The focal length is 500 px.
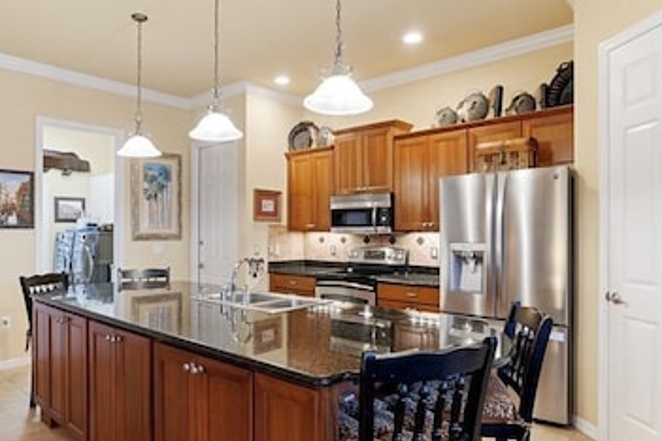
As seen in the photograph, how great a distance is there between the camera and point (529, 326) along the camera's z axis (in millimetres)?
2117

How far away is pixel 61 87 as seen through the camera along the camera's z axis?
4.86m

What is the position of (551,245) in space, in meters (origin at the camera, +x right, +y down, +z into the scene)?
(1.41, 0.17, 3.32)

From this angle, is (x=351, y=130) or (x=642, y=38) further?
(x=351, y=130)

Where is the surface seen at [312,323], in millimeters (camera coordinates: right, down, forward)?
(-94, 471, 2244)

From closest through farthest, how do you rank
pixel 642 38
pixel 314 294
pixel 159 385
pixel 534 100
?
pixel 159 385 < pixel 642 38 < pixel 534 100 < pixel 314 294

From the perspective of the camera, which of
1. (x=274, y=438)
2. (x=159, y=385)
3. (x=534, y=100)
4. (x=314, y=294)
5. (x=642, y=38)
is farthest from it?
(x=314, y=294)

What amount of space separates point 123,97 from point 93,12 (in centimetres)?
177

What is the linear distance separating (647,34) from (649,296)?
4.66 feet

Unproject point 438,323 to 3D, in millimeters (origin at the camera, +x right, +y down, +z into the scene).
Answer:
(493, 485, 2350)

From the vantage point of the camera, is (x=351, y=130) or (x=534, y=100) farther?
(x=351, y=130)

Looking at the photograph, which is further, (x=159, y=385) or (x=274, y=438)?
(x=159, y=385)

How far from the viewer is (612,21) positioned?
313cm

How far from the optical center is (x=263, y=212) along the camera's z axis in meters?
5.56

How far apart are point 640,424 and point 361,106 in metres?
2.32

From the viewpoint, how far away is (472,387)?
5.09 ft

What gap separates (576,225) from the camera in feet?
10.9

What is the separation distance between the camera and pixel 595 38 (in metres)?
3.26

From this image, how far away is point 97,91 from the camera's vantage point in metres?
5.14

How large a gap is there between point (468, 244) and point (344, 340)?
2.09 meters

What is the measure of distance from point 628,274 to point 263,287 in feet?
12.1

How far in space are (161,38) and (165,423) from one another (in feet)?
10.9

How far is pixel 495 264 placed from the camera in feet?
11.8
